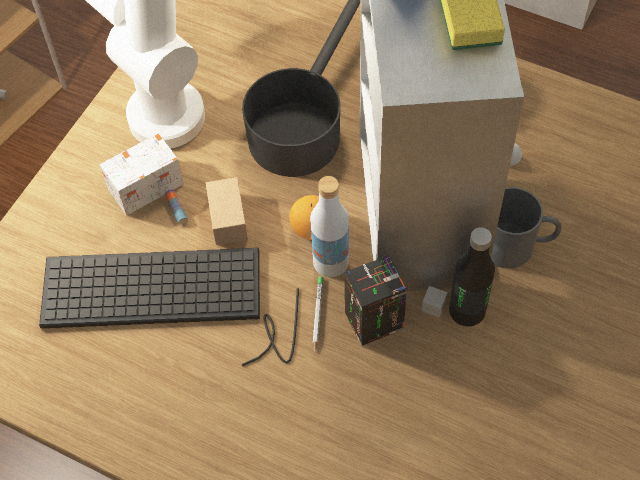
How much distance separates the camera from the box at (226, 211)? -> 188 cm
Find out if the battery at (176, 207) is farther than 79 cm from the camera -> yep
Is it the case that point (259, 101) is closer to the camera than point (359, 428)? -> nope
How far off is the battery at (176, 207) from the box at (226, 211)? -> 10 cm
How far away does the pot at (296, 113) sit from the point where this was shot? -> 204 cm
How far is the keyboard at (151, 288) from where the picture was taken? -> 184 cm
